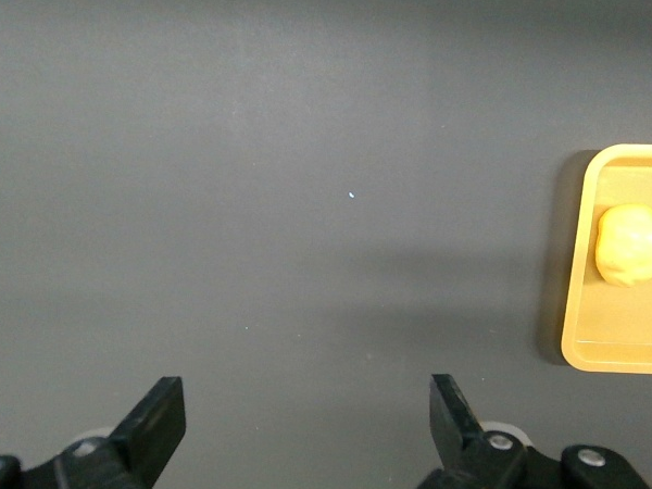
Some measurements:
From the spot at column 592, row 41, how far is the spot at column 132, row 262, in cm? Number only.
59.1
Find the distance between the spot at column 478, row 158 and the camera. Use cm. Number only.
47.7
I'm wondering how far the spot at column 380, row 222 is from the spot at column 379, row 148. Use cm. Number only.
8.6
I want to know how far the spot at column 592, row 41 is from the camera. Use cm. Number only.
44.4
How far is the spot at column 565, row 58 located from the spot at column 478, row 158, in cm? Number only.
13.8
